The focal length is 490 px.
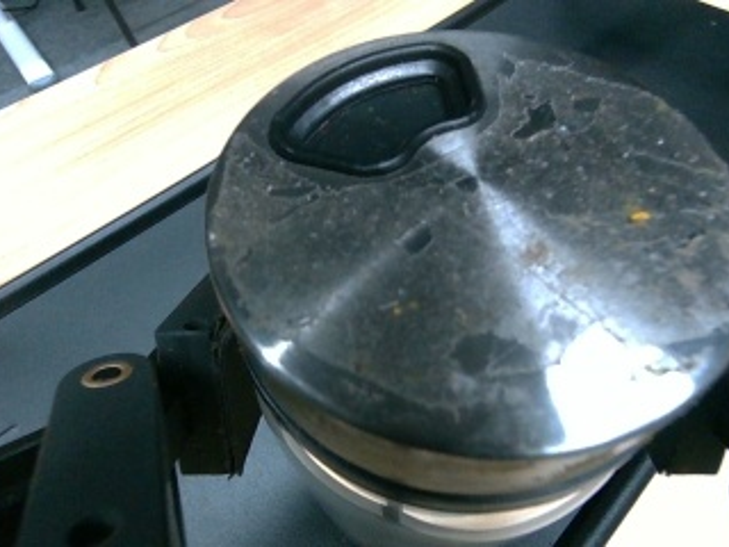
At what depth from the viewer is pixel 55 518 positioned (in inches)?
2.08

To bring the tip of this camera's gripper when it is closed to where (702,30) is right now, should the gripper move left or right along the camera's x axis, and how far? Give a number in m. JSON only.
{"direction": "right", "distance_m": 0.184}

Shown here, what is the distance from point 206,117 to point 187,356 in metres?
0.228

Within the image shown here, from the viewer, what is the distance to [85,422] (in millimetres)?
66

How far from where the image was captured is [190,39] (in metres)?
0.324

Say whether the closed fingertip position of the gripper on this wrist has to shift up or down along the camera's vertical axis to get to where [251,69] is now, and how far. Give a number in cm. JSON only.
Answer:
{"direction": "up", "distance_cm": 13.0}

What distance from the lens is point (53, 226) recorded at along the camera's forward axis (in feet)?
0.772

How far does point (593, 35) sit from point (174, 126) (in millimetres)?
247

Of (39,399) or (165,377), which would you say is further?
(39,399)

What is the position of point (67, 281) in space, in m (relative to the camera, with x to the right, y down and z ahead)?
(-0.126, 0.003, 0.216)

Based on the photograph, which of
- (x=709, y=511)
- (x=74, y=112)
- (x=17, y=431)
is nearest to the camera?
(x=709, y=511)

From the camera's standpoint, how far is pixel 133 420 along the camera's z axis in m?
0.066

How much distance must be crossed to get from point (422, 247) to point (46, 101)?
315 millimetres

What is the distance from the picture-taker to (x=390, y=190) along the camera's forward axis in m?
0.066

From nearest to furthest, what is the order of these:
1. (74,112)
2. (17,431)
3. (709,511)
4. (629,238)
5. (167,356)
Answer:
(629,238) < (167,356) < (709,511) < (17,431) < (74,112)

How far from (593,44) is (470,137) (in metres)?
0.267

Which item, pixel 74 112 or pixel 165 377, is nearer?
pixel 165 377

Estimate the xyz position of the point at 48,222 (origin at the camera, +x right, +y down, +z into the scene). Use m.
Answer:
(-0.147, -0.024, 0.237)

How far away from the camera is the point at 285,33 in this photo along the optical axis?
32.3 cm

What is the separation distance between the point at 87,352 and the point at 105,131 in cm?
13.8

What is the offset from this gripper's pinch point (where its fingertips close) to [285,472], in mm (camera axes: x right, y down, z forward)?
(-43, 59, 52)

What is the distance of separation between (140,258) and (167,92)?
12.3 centimetres

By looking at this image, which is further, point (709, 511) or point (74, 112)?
point (74, 112)

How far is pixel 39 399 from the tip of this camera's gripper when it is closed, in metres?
0.159

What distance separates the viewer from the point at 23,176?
25.6cm

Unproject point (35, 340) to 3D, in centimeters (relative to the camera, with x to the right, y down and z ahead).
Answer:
(-12.9, 2.6, 20.0)

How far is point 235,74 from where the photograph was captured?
0.299 m
